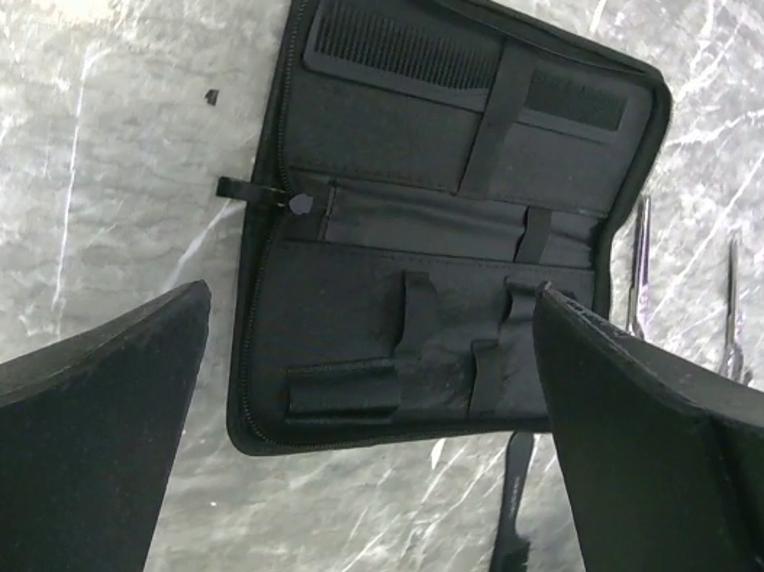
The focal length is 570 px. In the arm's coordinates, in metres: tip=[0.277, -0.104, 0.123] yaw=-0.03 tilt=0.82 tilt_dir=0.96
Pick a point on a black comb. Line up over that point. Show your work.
Black comb: pixel (512, 549)
Spot straight below the gripper: (254, 224)
Gap right in the image: about 0.169 m
Gap up in the image: about -0.246 m
Image right, in the arm's axes = (cos(yaw), sin(yaw)) = (cos(-0.03), sin(-0.03)) = (1.000, -0.030)
Image up, in the arm's axes = (-sin(yaw), cos(yaw)) = (0.030, 1.000)
Move = gap right * image right + gap up * image up = 0.169 * (1.000, -0.030) + (-0.246) * (0.030, 1.000) = (0.162, -0.251) m
New position = tip + move = (0.277, -0.104) + (0.162, -0.251) = (0.439, -0.355) m
Distance to move = sqrt(0.162^2 + (-0.251)^2) = 0.299 m
Lined up to begin with (within 0.02 m)? 0.299 >= 0.02, so no
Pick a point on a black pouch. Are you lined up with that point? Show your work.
Black pouch: pixel (457, 148)
Spot straight below the gripper: (254, 224)
Gap right in the image: about 0.098 m
Gap up in the image: about 0.029 m
Image right, in the arm's axes = (cos(yaw), sin(yaw)) = (cos(-0.03), sin(-0.03)) = (1.000, -0.030)
Image up, in the arm's axes = (-sin(yaw), cos(yaw)) = (0.030, 1.000)
Move = gap right * image right + gap up * image up = 0.098 * (1.000, -0.030) + 0.029 * (0.030, 1.000) = (0.099, 0.026) m
New position = tip + move = (0.277, -0.104) + (0.099, 0.026) = (0.376, -0.078) m
Distance to move = sqrt(0.099^2 + 0.026^2) = 0.102 m
Lined up (within 0.02 m)? 0.102 >= 0.02, so no
